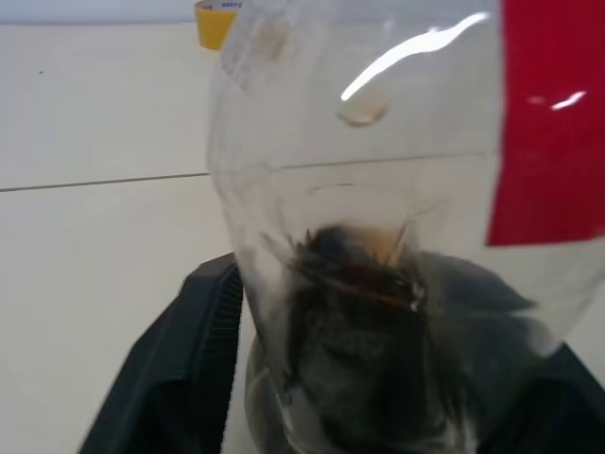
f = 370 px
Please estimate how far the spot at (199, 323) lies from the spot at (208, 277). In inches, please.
0.5 in.

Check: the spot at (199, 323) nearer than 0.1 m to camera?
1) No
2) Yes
2

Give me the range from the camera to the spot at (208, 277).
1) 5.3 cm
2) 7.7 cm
2

